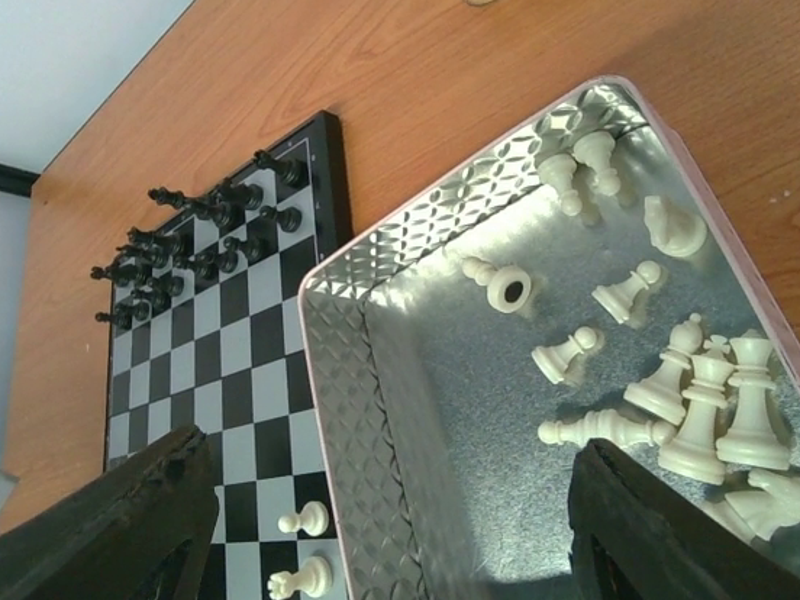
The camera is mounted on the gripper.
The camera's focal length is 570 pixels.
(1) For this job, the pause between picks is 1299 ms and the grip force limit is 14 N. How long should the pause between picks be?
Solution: The pause between picks should be 1299 ms.
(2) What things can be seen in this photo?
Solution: A chessboard with black and white pieces, a metal tin holding white chess pieces, a wooden table and two dark gripper fingers.
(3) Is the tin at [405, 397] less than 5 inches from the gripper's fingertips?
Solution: no
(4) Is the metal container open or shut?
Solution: Open, with no lid on
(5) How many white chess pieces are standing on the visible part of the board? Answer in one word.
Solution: Two
